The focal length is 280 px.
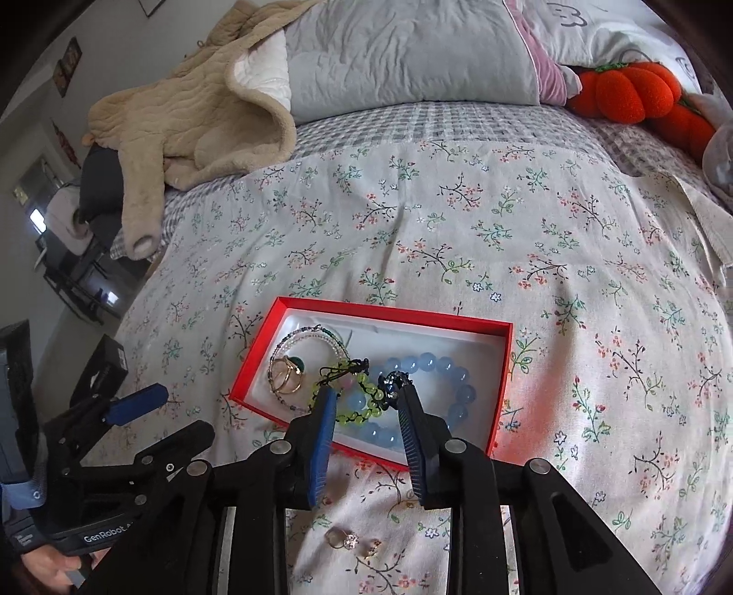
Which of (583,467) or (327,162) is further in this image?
(327,162)

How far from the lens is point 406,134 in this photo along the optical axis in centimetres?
37.0

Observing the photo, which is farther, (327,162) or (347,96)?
(347,96)

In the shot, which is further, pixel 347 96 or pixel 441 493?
pixel 347 96

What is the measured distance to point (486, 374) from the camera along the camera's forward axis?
151 millimetres

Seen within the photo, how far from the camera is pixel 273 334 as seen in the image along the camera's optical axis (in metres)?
0.222

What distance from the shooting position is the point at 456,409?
148 millimetres

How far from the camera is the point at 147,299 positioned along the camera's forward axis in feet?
1.384

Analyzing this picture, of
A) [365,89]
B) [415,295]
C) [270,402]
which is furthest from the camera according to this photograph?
[365,89]

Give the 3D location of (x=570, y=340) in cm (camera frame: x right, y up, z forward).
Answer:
(15.5, -1.4, 17.6)

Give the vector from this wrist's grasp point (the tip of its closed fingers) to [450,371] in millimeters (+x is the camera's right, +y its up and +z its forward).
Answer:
(48, 7, 32)

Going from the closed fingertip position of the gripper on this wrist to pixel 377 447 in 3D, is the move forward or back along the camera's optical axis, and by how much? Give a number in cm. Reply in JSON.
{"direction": "forward", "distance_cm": 2.2}

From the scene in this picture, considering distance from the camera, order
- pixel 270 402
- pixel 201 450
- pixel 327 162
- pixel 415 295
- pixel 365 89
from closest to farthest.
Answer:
pixel 201 450 < pixel 270 402 < pixel 415 295 < pixel 327 162 < pixel 365 89

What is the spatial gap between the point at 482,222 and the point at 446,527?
0.978 feet

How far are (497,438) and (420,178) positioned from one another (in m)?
0.309

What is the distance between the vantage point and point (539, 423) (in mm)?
159

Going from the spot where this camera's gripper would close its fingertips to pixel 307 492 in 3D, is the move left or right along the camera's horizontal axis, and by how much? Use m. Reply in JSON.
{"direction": "left", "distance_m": 0.017}

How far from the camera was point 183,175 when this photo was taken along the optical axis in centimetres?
68.8

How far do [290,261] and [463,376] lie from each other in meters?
0.265

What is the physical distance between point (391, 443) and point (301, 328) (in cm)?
11.9

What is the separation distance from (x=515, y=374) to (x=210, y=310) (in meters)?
0.347

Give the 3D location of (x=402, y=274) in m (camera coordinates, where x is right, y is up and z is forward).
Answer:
(0.033, 0.045, 0.261)

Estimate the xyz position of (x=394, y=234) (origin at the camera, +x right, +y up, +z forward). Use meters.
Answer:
(0.030, 0.100, 0.311)

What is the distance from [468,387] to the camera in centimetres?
15.0

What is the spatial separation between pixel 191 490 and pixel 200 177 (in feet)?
2.597

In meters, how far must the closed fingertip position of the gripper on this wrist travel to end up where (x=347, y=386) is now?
0.051

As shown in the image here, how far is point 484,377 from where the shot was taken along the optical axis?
0.497 feet
